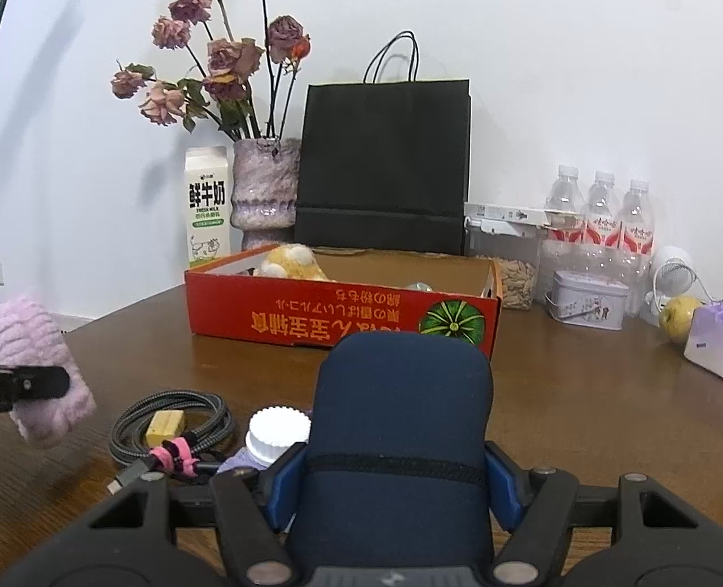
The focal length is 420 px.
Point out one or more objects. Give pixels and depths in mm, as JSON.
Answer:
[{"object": "navy padded case", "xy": [402, 436], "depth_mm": 119}]

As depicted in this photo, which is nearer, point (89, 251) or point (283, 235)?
point (283, 235)

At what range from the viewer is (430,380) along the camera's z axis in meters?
0.135

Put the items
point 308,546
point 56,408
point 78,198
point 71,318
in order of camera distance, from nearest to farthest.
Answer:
point 308,546, point 56,408, point 78,198, point 71,318

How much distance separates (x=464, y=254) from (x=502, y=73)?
0.323 meters

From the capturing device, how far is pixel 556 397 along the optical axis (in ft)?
1.032

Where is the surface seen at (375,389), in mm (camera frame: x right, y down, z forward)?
(4, 31, 134)

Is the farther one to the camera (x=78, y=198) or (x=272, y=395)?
(x=78, y=198)

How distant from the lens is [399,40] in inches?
24.63

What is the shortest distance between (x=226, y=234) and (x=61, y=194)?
2.337ft

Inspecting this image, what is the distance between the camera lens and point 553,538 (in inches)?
2.27

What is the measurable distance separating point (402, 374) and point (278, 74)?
1.849ft

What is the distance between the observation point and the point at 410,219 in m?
0.577

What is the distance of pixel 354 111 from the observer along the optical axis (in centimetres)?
57.6

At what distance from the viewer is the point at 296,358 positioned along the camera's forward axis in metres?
0.381

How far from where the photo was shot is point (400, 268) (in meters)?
0.585

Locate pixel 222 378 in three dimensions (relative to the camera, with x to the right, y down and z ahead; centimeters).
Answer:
(-11.9, 6.9, 33.8)

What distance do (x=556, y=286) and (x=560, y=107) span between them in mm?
303
